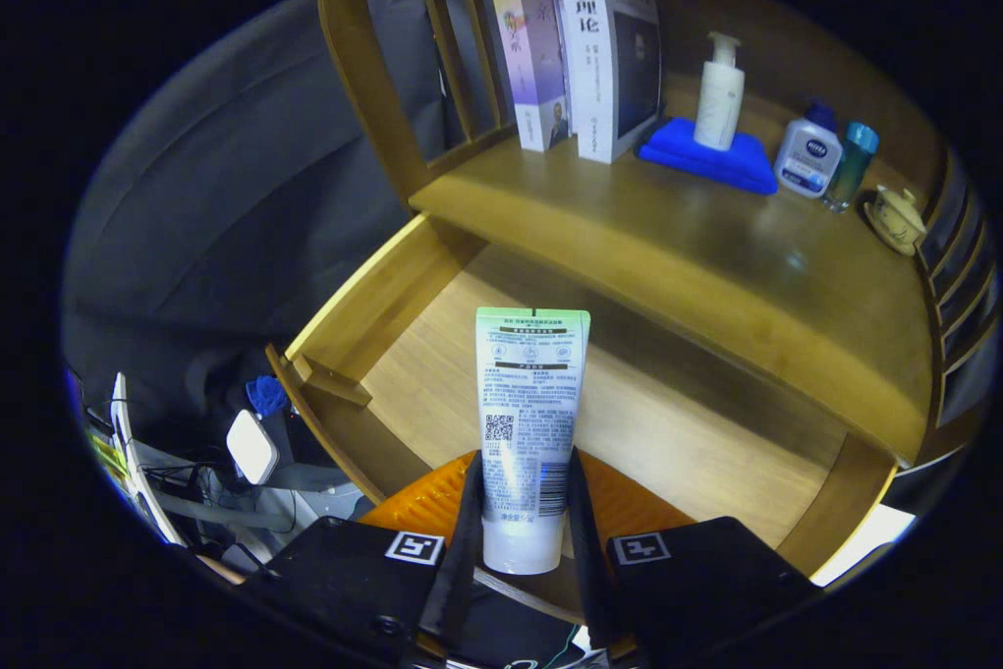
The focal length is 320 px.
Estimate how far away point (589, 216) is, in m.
0.22
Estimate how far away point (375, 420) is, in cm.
27.2
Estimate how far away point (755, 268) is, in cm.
17.9
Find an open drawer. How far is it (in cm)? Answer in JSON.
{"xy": [407, 356], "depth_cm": 31.3}
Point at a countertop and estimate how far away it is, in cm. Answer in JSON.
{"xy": [683, 246], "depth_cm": 19.6}
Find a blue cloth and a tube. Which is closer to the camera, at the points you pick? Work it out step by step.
Blue cloth: pixel (713, 163), depth ≈ 22.1 cm
Tube: pixel (529, 422), depth ≈ 11.6 cm
Comparison: 11.6 < 22.1
Closer: tube
